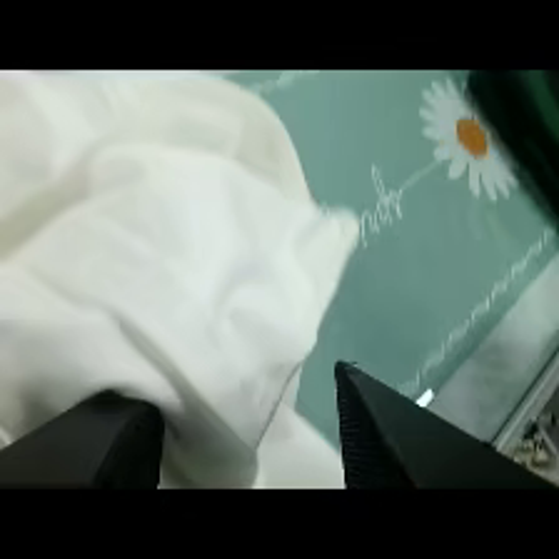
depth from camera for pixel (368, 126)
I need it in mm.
430mm
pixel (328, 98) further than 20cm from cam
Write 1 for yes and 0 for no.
1
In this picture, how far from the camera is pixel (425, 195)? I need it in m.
0.443m
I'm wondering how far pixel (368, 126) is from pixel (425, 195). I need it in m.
0.067m
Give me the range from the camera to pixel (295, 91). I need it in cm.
40.1cm
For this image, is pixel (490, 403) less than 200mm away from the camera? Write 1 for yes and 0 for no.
0
